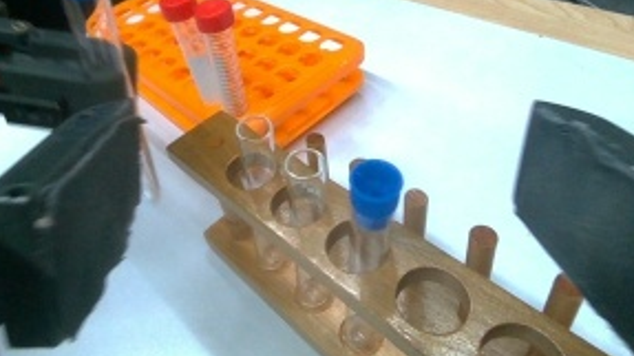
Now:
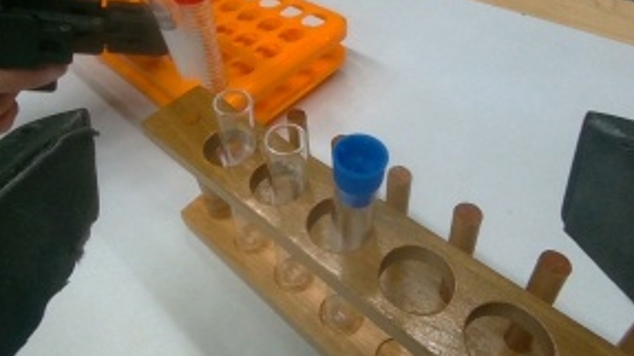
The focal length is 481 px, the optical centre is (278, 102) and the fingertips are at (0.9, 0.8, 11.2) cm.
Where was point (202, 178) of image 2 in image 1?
[224, 200]
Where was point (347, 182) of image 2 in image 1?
[364, 205]
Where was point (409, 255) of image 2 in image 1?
[427, 277]
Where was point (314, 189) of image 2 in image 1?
[333, 211]
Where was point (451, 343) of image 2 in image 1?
out of view
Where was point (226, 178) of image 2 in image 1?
[248, 200]
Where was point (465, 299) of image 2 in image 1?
[479, 320]
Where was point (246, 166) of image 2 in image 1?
[267, 189]
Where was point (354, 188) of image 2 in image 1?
[370, 211]
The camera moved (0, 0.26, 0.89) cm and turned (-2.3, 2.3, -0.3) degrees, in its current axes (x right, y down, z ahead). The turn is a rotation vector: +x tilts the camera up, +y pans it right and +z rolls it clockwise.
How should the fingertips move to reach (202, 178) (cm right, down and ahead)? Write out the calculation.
In image 1: (224, 200)
Lens distortion: small
Without the rotation = (224, 200) rotated by (2.3, -2.3, 0.3) degrees = (204, 180)
Parallax in x = 204 - 202 = 2 px, too small to triangulate
Depth by eye ~ 19.6 cm
Right of the camera = (x - centre x) * depth / focal length = (202 - 278) * 19.6 / 481 = -3.1 cm
Down from the camera = (y - centre y) * depth / focal length = (178 - 102) * 19.6 / 481 = 3.1 cm
Offset = (right, down, depth) - fingertips = (-3.1, 3.1, 19.6) - (0.9, 0.8, 11.2) = (-4.0, 2.3, 8.4) cm
Would closing now pinch that exact spot? no
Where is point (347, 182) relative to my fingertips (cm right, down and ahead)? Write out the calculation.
In image 1: (364, 205)
Lens distortion: small
Without the rotation = (364, 205) rotated by (2.3, -2.3, 0.3) degrees = (343, 185)
Parallax in x = 343 - 347 = -4 px, too small to triangulate
Depth by eye ~ 13.8 cm
Right of the camera = (x - centre x) * depth / focal length = (347 - 278) * 13.8 / 481 = 2.0 cm
Down from the camera = (y - centre y) * depth / focal length = (182 - 102) * 13.8 / 481 = 2.3 cm
Offset = (right, down, depth) - fingertips = (2.0, 2.3, 13.8) - (0.9, 0.8, 11.2) = (1.1, 1.5, 2.6) cm
Would closing now pinch that exact spot? no
